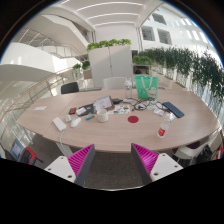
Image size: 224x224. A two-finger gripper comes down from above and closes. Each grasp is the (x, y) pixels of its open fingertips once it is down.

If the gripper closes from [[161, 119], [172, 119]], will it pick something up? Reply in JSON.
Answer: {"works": true}

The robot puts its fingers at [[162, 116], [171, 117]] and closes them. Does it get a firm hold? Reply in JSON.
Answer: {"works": true}

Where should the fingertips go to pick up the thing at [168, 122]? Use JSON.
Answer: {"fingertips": [[161, 119], [171, 121]]}

